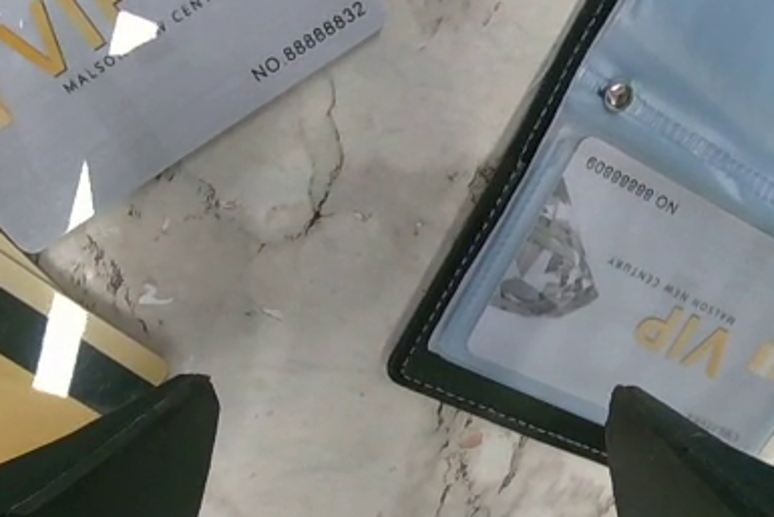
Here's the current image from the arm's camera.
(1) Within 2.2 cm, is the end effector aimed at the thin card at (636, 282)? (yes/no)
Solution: No.
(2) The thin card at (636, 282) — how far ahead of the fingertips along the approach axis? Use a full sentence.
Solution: The along-axis distance from the fingertips to the thin card at (636, 282) works out to 4 cm.
